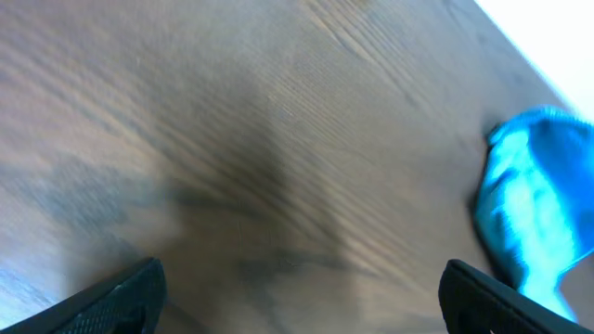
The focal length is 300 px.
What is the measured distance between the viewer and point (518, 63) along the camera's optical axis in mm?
531

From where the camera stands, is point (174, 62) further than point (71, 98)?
Yes

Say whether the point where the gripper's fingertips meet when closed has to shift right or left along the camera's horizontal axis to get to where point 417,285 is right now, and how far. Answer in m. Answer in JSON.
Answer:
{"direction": "right", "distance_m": 0.093}

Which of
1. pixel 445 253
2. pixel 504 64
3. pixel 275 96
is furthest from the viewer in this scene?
pixel 504 64

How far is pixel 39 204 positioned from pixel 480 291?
0.560 feet

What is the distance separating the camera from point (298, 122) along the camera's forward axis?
223 mm

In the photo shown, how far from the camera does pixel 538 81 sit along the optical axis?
1.845ft

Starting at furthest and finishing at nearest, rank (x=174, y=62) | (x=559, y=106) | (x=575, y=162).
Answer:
(x=559, y=106), (x=575, y=162), (x=174, y=62)

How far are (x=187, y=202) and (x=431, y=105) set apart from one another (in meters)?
0.278

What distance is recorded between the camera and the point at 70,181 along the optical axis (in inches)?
5.52

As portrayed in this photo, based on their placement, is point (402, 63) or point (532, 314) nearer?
point (532, 314)

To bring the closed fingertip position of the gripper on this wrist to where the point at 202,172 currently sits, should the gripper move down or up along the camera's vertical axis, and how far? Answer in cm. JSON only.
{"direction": "up", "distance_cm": 3.1}

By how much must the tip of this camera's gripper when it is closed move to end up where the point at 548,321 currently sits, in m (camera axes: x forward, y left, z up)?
(-0.036, -0.050, 0.003)

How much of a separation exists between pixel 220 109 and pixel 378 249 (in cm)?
15.1

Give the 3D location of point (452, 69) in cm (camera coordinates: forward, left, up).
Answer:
(38.6, -19.7, 12.7)

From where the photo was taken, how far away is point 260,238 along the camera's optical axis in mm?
180

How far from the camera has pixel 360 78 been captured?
0.279 meters

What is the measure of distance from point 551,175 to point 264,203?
0.379 m

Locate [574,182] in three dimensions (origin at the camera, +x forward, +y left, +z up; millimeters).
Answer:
(362, -334, -18)

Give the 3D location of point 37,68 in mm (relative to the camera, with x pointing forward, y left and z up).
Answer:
(147, 129, 49)

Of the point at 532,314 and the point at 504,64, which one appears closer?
the point at 532,314

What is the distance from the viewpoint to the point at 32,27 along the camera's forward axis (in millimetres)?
152

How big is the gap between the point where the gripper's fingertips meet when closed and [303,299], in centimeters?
9.9

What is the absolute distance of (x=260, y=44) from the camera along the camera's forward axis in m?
0.228

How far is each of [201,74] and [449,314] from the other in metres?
0.182

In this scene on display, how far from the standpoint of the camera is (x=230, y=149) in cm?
18.8

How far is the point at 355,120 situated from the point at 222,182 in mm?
131
